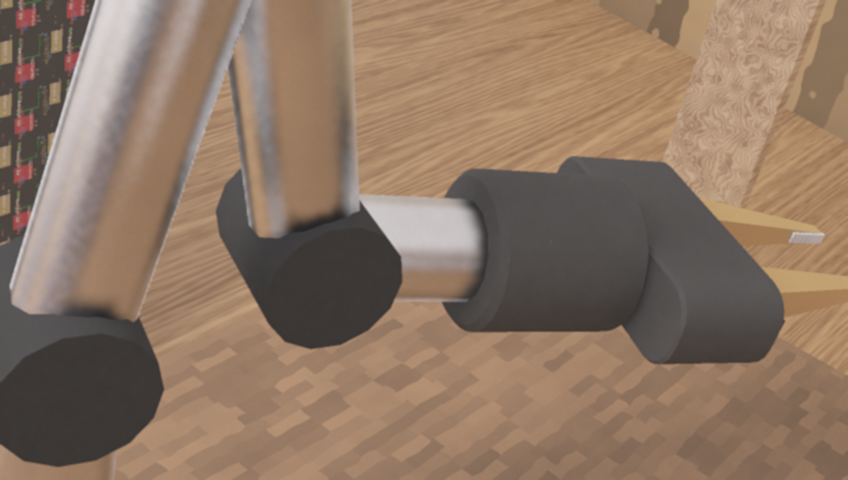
How far off is point (390, 364) from whoever took this picture? Answer in a sentence.
Answer: It's 0.719 metres away.
depth from camera for point (134, 217)
Tell me briefly.
Answer: Maybe 0.375 metres.
What's the depth of point (295, 231) in this frame? Tell me briefly.
Answer: Maybe 0.441 metres.
How much distance lies between point (390, 364) and point (32, 293), point to point? Tell me briefly.
Answer: Approximately 0.353 metres.
